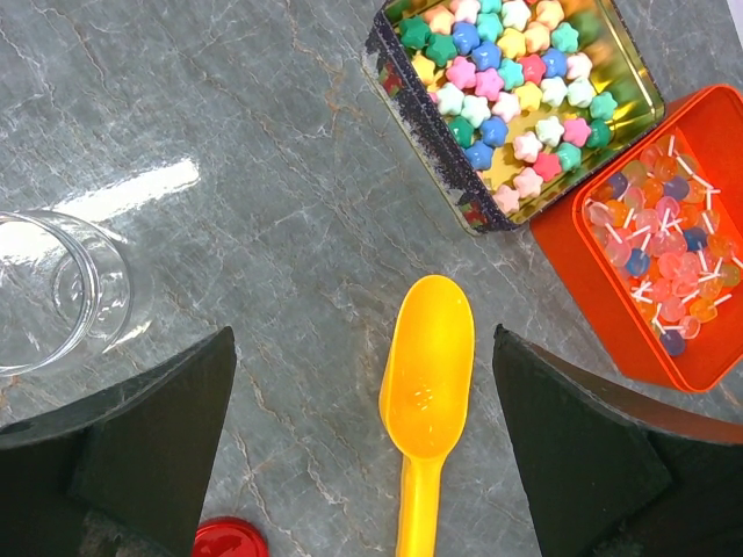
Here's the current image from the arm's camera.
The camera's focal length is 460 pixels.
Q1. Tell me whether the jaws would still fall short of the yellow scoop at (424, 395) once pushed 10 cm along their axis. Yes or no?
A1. No.

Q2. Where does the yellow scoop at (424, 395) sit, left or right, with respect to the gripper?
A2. right

